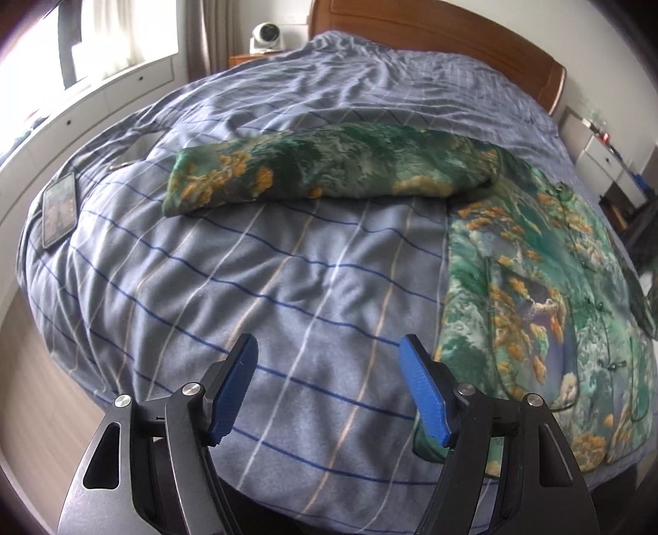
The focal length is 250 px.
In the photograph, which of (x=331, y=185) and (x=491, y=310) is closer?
(x=491, y=310)

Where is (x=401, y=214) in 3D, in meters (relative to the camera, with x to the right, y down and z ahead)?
(0.073, -0.062, 0.249)

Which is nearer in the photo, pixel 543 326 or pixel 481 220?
pixel 543 326

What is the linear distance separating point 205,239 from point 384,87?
0.690m

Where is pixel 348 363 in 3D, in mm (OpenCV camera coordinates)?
(13, 61, 169)

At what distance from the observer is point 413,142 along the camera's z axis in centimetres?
31.6

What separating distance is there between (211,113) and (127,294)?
1.199 ft

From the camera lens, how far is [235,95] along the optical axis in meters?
0.418

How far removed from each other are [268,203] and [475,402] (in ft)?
0.770

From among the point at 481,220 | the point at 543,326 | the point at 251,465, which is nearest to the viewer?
the point at 251,465

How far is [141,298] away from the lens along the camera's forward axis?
17.1cm

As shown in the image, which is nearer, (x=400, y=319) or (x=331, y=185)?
(x=400, y=319)

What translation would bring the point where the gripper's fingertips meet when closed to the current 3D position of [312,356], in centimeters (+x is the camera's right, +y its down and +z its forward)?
(-1.2, 2.2, 4.1)

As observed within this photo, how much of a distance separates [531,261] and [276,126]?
0.388 m

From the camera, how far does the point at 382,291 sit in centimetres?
20.3

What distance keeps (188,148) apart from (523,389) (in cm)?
43.0

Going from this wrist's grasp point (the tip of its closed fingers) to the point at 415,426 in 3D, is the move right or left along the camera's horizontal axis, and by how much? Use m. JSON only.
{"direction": "right", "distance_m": 0.059}

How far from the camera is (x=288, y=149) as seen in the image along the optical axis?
0.241 m

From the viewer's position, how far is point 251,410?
0.153 m

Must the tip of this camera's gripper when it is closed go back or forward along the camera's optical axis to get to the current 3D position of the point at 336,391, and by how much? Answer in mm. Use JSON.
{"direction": "forward", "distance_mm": 29}

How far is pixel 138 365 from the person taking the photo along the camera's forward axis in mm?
154

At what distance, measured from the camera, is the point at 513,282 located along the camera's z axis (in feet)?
0.670

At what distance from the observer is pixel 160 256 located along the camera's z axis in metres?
0.193

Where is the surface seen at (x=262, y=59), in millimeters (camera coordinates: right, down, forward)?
(-258, -825, 696)

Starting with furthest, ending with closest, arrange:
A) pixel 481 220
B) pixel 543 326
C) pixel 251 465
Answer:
pixel 481 220
pixel 543 326
pixel 251 465

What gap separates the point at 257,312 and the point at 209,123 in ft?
1.164

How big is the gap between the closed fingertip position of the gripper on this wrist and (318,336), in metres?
0.050
